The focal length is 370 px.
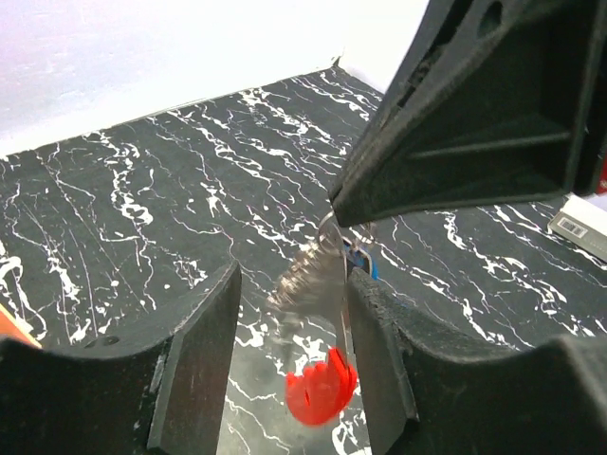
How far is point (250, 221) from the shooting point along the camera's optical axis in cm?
43.9

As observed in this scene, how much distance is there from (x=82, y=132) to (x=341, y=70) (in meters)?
0.521

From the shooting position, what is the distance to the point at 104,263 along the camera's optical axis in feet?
1.209

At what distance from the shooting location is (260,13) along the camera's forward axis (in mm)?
627

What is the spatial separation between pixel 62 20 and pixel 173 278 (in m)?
0.349

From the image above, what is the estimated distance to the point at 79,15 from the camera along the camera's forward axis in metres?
0.452

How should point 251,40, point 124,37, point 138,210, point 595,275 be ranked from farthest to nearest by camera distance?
point 251,40 → point 124,37 → point 595,275 → point 138,210

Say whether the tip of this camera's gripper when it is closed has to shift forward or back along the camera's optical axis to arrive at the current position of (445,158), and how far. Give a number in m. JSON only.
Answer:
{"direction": "back", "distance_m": 0.020}

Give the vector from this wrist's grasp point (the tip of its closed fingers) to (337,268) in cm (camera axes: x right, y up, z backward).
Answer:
(1.9, 0.3, -0.6)

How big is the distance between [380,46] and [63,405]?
2.778 feet

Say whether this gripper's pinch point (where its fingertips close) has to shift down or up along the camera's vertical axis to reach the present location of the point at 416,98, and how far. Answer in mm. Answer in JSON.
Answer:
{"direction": "up", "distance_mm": 61}

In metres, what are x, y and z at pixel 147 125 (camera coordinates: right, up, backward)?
(-0.219, 0.154, -0.544)

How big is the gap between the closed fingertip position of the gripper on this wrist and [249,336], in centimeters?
20.8

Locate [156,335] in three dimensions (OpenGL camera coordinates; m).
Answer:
(-0.030, -0.022, -0.078)

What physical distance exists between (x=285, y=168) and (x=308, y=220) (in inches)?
4.14

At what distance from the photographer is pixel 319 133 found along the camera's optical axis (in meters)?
0.600

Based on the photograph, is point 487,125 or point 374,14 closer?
point 487,125

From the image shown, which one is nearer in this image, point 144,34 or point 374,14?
point 144,34

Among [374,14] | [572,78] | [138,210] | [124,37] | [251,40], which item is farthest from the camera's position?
[374,14]

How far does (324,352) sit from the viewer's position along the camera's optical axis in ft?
1.109

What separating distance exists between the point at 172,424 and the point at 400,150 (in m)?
0.103

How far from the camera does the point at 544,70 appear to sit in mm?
111

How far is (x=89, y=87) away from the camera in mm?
506

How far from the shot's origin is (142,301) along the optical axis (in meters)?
0.346

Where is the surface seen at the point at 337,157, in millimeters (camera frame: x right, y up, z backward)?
(61, 108, -558)

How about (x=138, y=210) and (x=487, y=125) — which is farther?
(x=138, y=210)

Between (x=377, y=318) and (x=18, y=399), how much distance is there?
0.078 m
